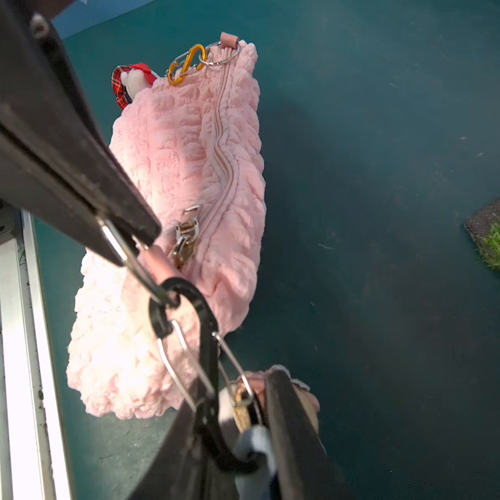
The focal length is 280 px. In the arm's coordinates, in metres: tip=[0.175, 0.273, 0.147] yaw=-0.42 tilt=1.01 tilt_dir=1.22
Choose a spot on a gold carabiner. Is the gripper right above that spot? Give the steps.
Gold carabiner: at (174, 80)
Going straight down, the gripper lands at: (243, 401)
Gap right in the image ≈ -0.057 m
Gap up in the image ≈ 0.228 m
Image right, in the arm's axes = (cos(yaw), sin(yaw)) = (cos(-0.42), sin(-0.42)) = (0.913, -0.408)
Image up, in the arm's axes = (-sin(yaw), cos(yaw)) = (0.408, 0.913)
Move = gap right * image right + gap up * image up = -0.057 * (0.913, -0.408) + 0.228 * (0.408, 0.913) = (0.041, 0.231) m
Goal = tip + move = (0.175, 0.273) + (0.041, 0.231) = (0.216, 0.504) m
Distance to move = sqrt(0.041^2 + 0.231^2) = 0.235 m
Lined up (within 0.02 m)? 0.235 >= 0.02, so no
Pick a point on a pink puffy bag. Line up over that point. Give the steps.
Pink puffy bag: at (185, 144)
Going straight down, the gripper lands at: (243, 401)
Gap right in the image ≈ -0.041 m
Gap up in the image ≈ 0.155 m
Image right, in the arm's axes = (cos(yaw), sin(yaw)) = (cos(-0.42), sin(-0.42)) = (0.913, -0.408)
Image up, in the arm's axes = (-sin(yaw), cos(yaw)) = (0.408, 0.913)
Move = gap right * image right + gap up * image up = -0.041 * (0.913, -0.408) + 0.155 * (0.408, 0.913) = (0.026, 0.158) m
Goal = tip + move = (0.175, 0.273) + (0.026, 0.158) = (0.201, 0.431) m
Distance to move = sqrt(0.026^2 + 0.158^2) = 0.160 m
Already lined up (within 0.02 m)? 0.160 >= 0.02, so no
